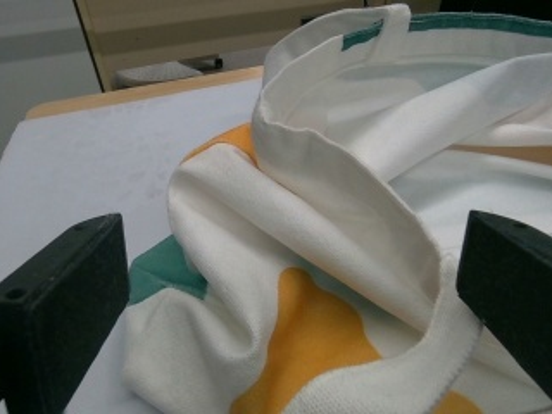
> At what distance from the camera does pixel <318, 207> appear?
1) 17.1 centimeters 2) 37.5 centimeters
1
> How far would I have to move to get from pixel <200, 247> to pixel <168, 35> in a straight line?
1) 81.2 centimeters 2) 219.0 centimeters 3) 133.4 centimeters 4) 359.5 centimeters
3
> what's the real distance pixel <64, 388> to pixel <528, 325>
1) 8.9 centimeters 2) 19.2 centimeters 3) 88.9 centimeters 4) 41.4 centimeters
1
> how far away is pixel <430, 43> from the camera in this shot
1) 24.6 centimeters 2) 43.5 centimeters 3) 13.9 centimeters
1
